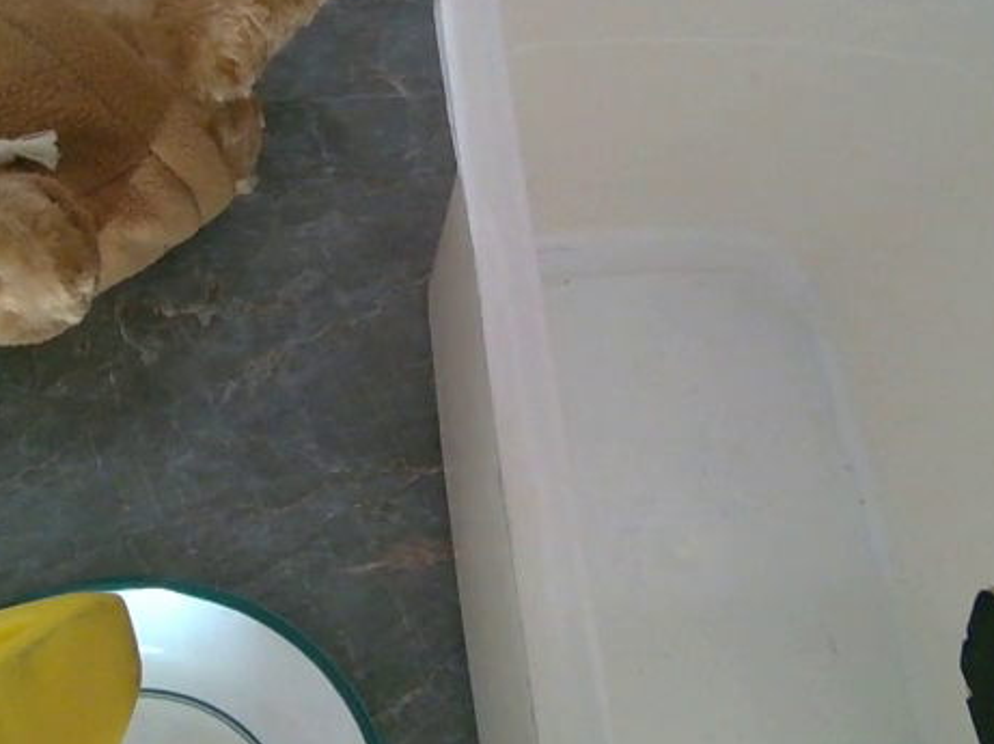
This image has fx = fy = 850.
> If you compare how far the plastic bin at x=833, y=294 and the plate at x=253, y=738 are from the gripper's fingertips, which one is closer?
The plate.
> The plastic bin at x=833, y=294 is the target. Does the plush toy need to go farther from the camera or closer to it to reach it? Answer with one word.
Farther.
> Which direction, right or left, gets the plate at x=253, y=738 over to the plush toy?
Left.
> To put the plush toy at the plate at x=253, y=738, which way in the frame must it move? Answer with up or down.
Down.
